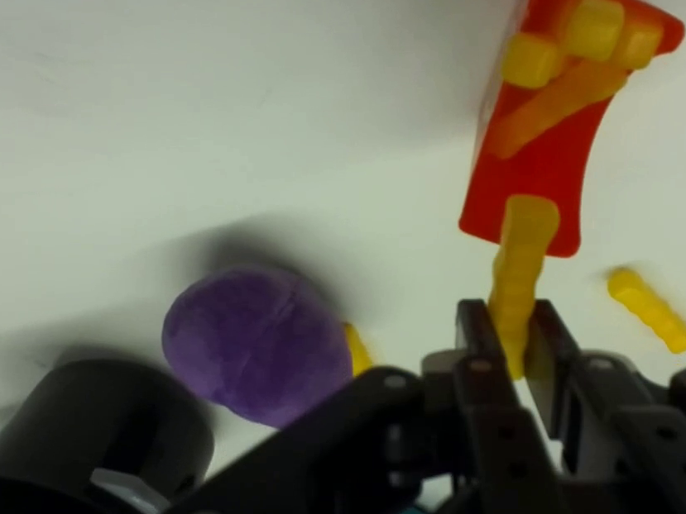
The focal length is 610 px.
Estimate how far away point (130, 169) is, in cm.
26.4
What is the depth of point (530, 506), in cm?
7.9
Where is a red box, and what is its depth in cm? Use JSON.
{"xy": [549, 166], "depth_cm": 18.8}
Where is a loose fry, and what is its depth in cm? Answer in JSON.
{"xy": [650, 310], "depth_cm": 27.3}
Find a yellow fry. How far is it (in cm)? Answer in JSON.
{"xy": [524, 244], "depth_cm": 15.1}
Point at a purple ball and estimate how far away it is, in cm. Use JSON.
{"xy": [257, 342], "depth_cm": 25.1}
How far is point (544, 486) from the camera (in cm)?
8.5
